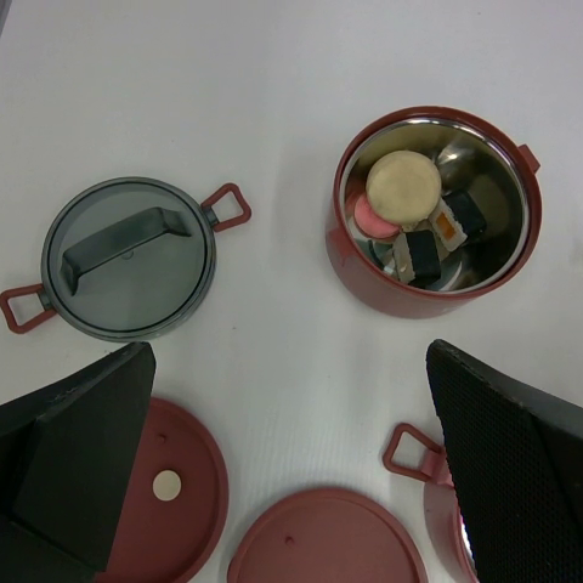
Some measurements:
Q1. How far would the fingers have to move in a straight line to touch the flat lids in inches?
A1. 10.3 inches.

